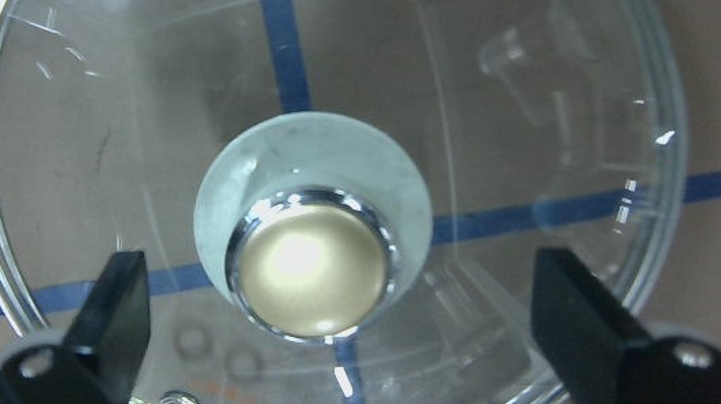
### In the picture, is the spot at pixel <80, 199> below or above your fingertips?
above

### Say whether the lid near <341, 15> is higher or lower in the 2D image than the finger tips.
higher

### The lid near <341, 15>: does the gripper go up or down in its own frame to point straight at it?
up

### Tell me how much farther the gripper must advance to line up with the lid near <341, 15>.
5.9 cm

